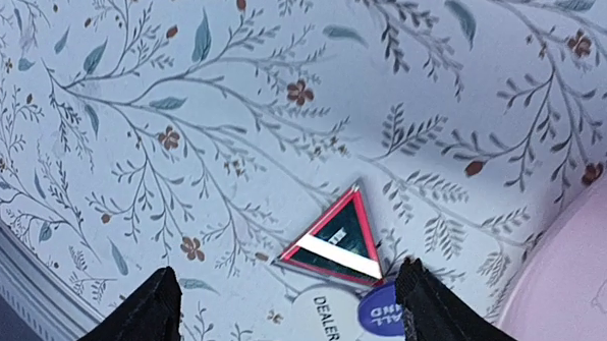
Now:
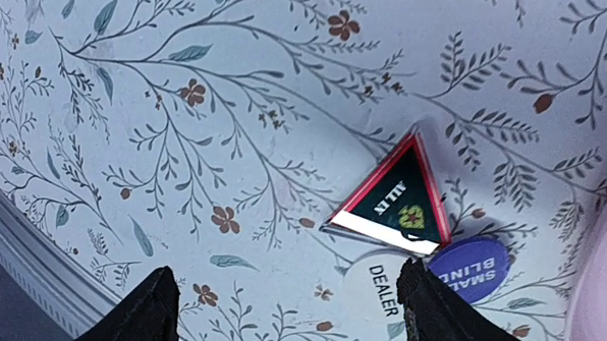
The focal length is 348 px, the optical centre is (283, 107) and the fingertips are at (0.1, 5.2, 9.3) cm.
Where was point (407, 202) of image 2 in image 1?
[347, 245]
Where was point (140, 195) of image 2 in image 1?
[118, 221]
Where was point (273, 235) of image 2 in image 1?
[233, 265]
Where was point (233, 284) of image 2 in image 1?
[197, 304]
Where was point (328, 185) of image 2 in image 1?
[280, 227]
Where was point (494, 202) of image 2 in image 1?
[425, 250]
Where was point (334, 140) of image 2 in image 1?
[287, 190]
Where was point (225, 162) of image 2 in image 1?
[194, 200]
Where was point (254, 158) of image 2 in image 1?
[218, 199]
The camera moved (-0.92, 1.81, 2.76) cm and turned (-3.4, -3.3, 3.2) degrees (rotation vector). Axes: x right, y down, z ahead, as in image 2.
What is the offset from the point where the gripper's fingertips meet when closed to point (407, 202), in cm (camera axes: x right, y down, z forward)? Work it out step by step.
Same point in image 1: (347, 245)
Lens distortion: too large to triangulate
Depth ~ 15.0 cm
Right of the camera ~ 5.7 cm
Down from the camera ~ 4.4 cm
From the fingertips = (right, down, depth) - fingertips = (5.7, 4.4, 15.0) - (0.1, 5.2, 9.3) = (5.6, -0.8, 5.7) cm
If I closed now, would that point be between the fingertips? no
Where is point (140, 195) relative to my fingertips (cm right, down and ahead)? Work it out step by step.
Same point in image 1: (118, 221)
Lens distortion: too large to triangulate
Depth ~ 20.9 cm
Right of the camera ~ -9.4 cm
Down from the camera ~ 5.7 cm
From the fingertips = (right, down, depth) - fingertips = (-9.4, 5.7, 20.9) - (0.1, 5.2, 9.3) = (-9.5, 0.5, 11.6) cm
If I closed now, would that point be between the fingertips? no
